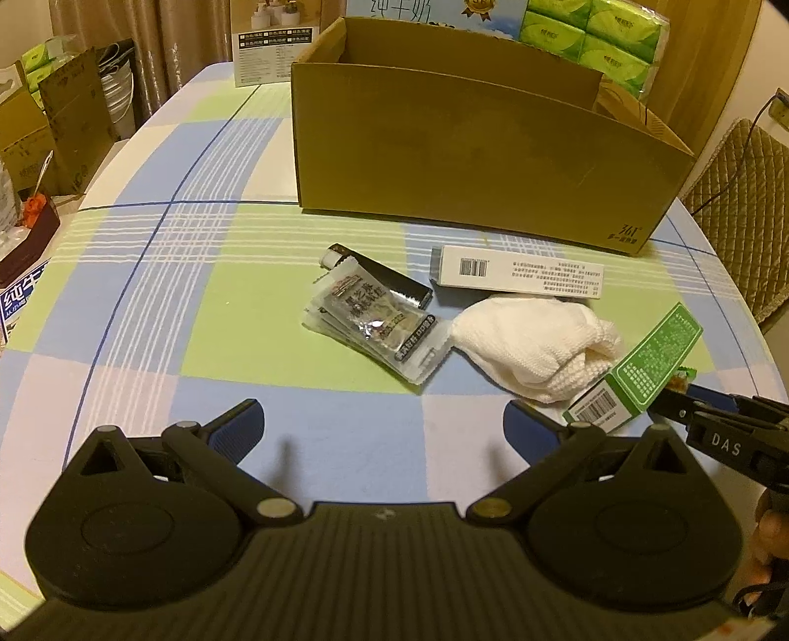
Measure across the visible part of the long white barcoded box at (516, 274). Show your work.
Real span ≈ 2.7 cm
Opposite edges: (515, 293), (519, 252)
Apparent span = √((519 − 515)² + (293 − 252)²) = 41 px
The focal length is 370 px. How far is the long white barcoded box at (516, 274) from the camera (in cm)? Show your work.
Distance from the camera = focal length × real span ÷ apparent span = 370 × 2.7 ÷ 41 = 24.4 cm
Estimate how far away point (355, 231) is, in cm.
29.0
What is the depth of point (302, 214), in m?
0.297
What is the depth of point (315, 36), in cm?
42.5
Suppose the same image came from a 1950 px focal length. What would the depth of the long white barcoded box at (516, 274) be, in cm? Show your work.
Distance from the camera = focal length × real span ÷ apparent span = 1950 × 2.7 ÷ 41 = 128.4 cm
